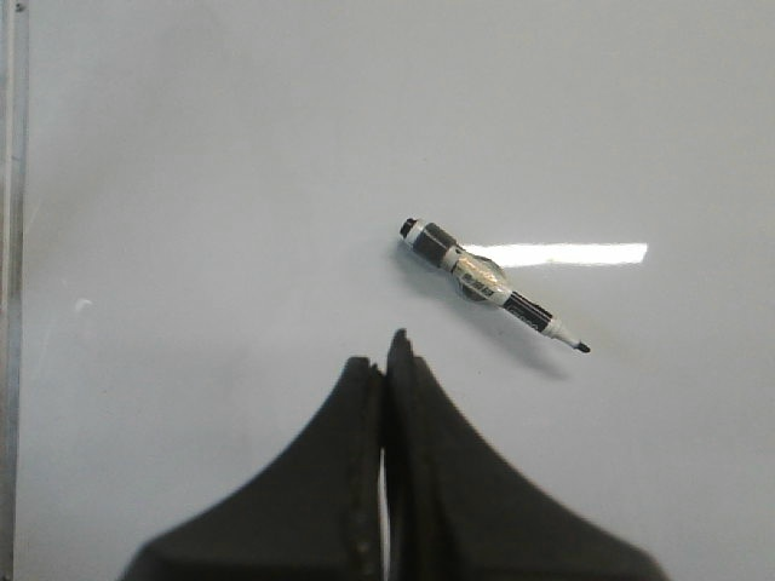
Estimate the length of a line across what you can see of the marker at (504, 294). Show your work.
Physical span ≈ 13.8 cm
Opposite edges: (402, 228), (589, 349)
Span in the image = √((589 − 402)² + (349 − 228)²) = 223 px
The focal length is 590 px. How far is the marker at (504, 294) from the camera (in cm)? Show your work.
Depth = focal length × physical span ÷ span in the image = 590 × 13.8 ÷ 223 = 36.5 cm
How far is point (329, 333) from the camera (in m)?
0.40
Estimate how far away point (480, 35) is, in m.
0.41
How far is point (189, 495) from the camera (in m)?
0.39
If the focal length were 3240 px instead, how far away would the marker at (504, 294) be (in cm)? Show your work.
Depth = focal length × physical span ÷ span in the image = 3240 × 13.8 ÷ 223 = 200.5 cm
